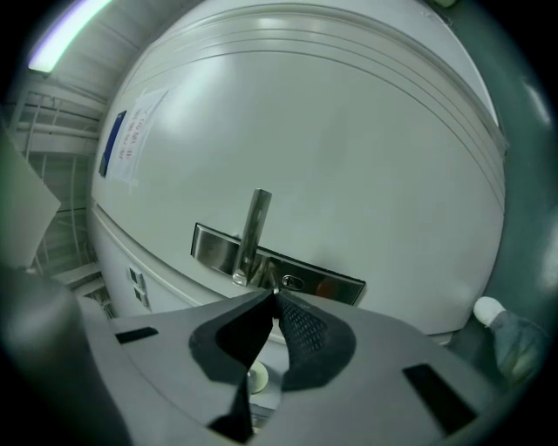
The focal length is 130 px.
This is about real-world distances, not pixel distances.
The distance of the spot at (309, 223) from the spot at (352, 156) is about 5.2 inches.
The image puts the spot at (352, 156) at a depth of 7.2 inches.
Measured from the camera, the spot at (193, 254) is 9.4 inches away.
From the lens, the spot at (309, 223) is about 8.1 inches away.
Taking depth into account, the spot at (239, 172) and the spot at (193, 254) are 7.3 inches apart.
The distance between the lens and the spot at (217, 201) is 8.7 inches.
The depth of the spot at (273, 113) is 7.4 inches.
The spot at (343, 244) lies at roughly 8.0 inches from the camera.
